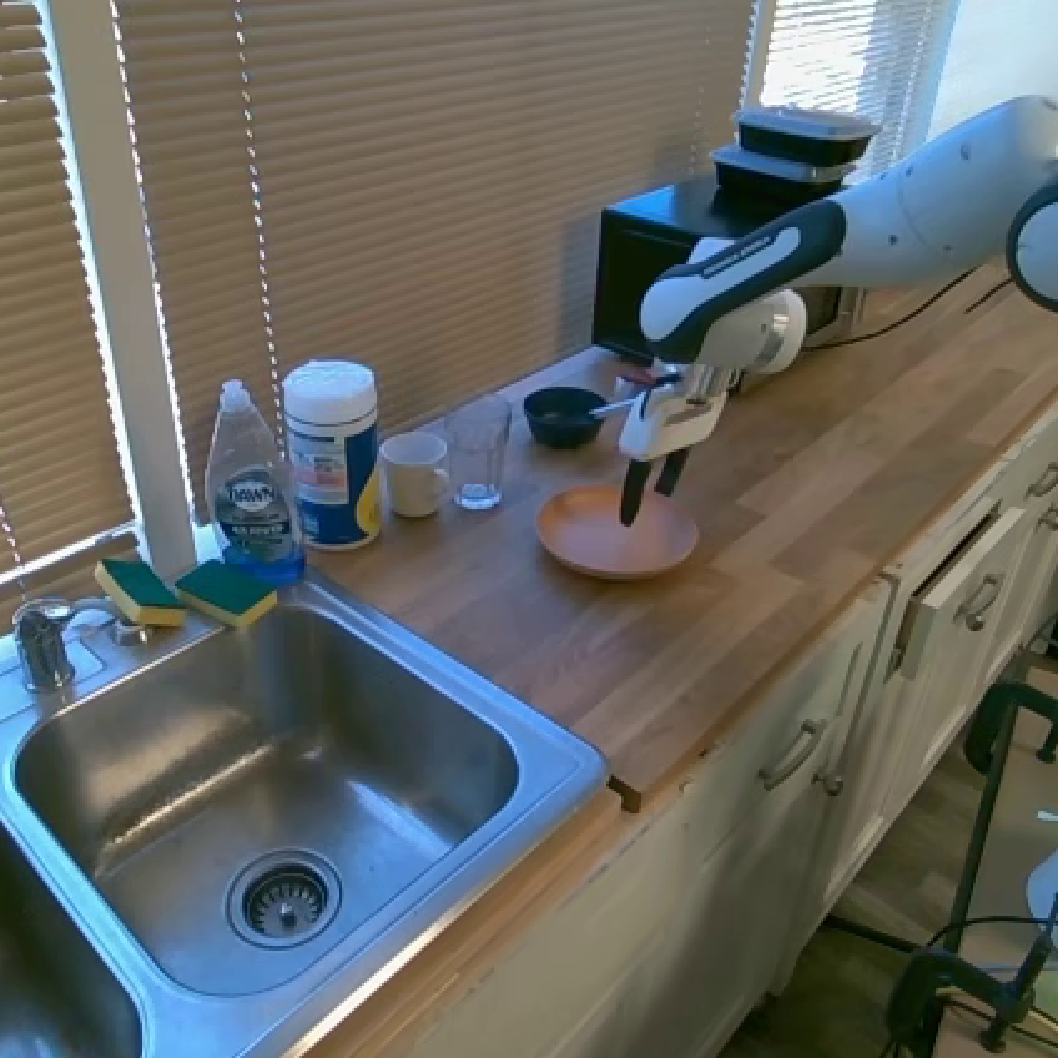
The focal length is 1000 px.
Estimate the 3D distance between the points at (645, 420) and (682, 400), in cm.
6.6
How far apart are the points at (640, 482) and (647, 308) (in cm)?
23.5
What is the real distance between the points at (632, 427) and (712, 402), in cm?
16.9
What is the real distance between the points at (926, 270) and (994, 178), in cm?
10.1
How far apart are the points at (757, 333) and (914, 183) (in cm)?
23.5
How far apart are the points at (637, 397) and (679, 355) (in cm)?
11.8
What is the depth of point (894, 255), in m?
0.842
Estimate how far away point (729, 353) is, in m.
1.028
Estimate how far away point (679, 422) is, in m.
1.178
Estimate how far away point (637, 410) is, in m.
1.119
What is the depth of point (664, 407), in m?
1.124
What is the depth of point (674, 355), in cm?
102.0
